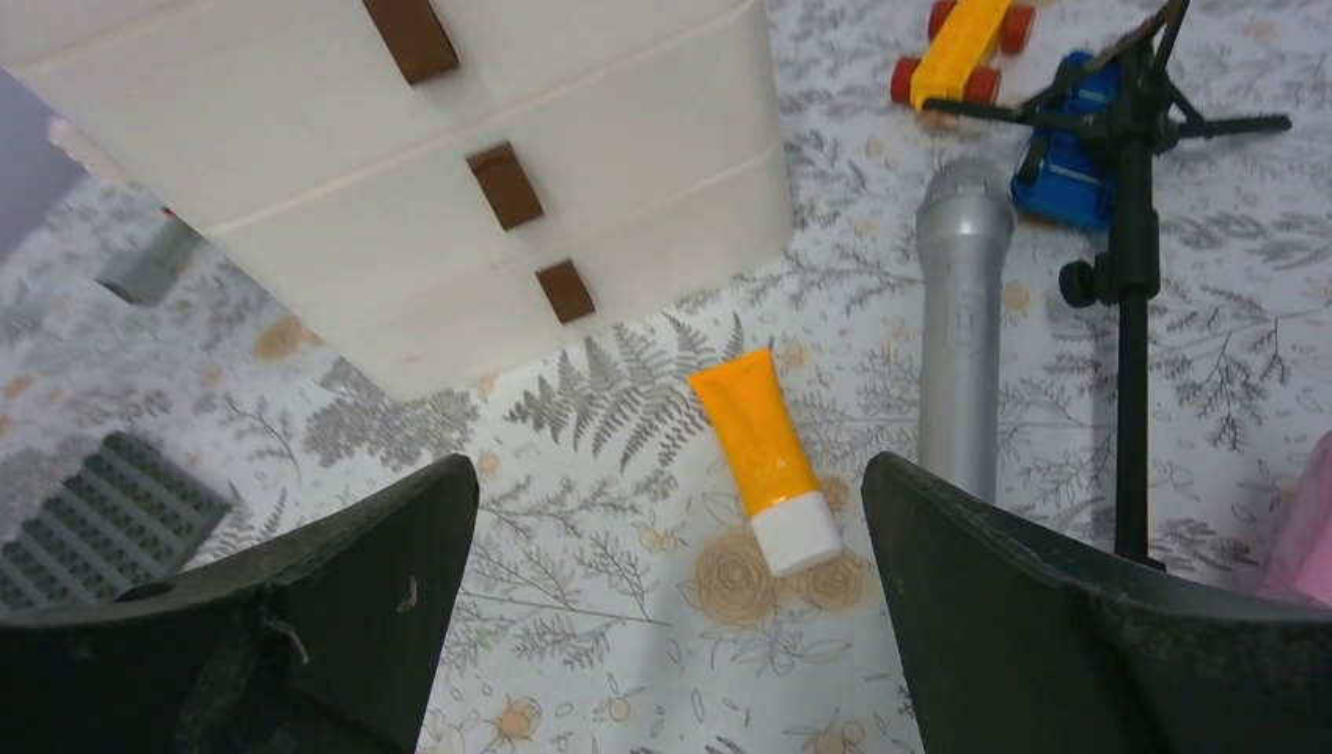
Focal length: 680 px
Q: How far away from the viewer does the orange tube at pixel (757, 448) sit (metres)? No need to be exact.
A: It's roughly 0.32m from the lens.
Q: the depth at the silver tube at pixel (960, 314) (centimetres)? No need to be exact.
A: Roughly 31cm.
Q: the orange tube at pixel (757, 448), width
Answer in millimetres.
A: Close to 35mm.
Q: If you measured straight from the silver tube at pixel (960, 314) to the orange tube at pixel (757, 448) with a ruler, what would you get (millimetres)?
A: Approximately 112mm.
